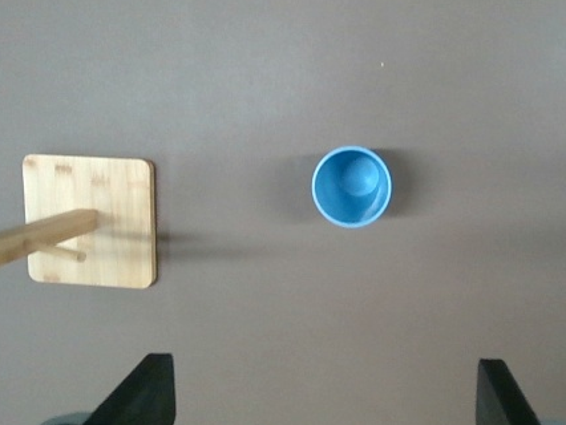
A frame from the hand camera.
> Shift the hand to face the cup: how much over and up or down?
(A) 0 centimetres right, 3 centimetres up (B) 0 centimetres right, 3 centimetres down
A
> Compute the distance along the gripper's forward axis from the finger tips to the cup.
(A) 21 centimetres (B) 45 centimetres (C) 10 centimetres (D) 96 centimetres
B
